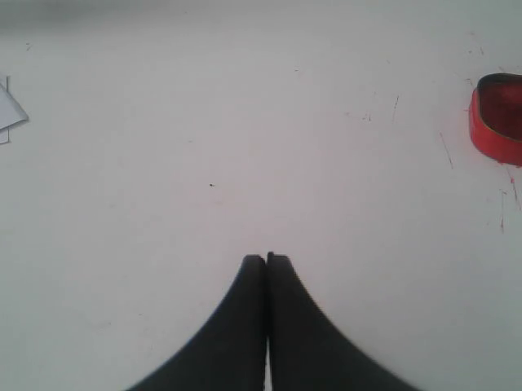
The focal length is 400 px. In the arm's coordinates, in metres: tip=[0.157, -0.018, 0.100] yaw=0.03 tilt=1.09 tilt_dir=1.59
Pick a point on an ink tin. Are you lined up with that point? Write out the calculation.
Ink tin: pixel (499, 118)
Going straight down, the gripper lands at: (260, 384)
Gap right in the picture ≈ 0.188 m
Gap up in the picture ≈ 0.191 m
Picture right, in the arm's axes = (cos(yaw), sin(yaw)) = (cos(0.03), sin(0.03)) = (1.000, 0.030)
Picture up, in the arm's axes = (-sin(yaw), cos(yaw)) = (-0.030, 1.000)
Move = gap right · picture right + gap up · picture up = 0.188 · (1.000, 0.030) + 0.191 · (-0.030, 1.000) = (0.182, 0.197) m
Target = tip + move = (0.157, -0.018) + (0.182, 0.197) = (0.339, 0.179) m
Distance to move = √(0.182² + 0.197²) = 0.268 m
Lined up (within 0.02 m)? 0.268 ≥ 0.02, so no
